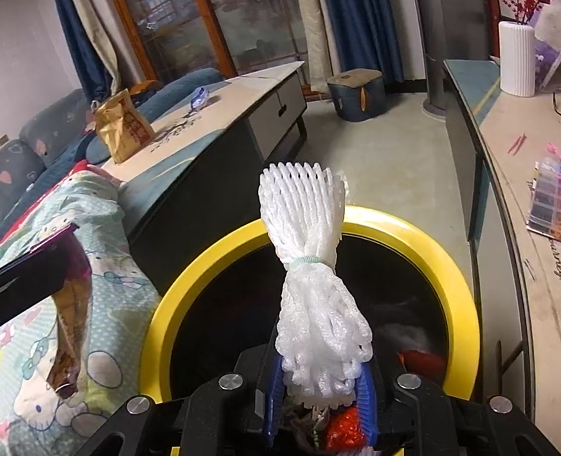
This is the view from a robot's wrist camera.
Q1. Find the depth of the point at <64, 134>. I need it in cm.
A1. 232.1

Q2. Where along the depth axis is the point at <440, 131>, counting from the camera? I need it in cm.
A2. 129.8

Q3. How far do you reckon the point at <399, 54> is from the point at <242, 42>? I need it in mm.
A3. 1261

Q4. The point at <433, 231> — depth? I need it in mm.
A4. 871

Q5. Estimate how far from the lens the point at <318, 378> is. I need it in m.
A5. 0.085

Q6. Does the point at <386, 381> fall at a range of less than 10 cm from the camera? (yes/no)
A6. Yes.

